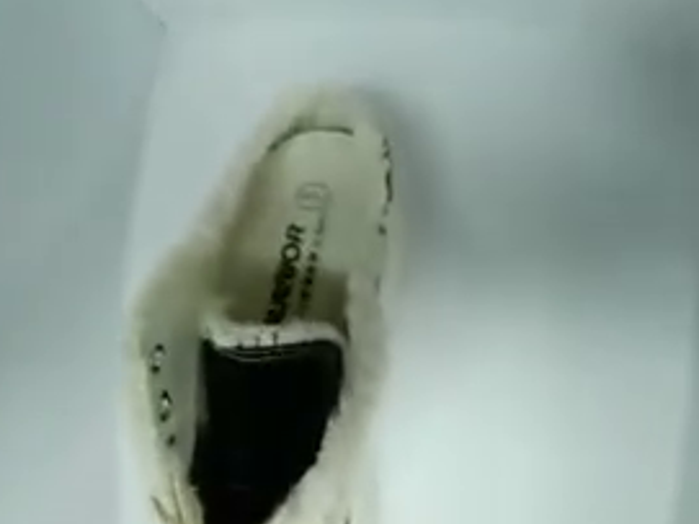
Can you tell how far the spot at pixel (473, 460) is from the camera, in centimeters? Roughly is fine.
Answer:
23 cm.
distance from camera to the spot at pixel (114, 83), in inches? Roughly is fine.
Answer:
Maybe 10 in.
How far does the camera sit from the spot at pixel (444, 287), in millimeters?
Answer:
243 mm or so.
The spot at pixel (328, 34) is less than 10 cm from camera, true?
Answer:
No.
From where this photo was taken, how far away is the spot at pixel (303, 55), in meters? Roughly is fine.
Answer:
It's about 0.27 m away.
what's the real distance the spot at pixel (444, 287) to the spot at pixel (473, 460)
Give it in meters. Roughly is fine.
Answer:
It comes to 0.08 m.
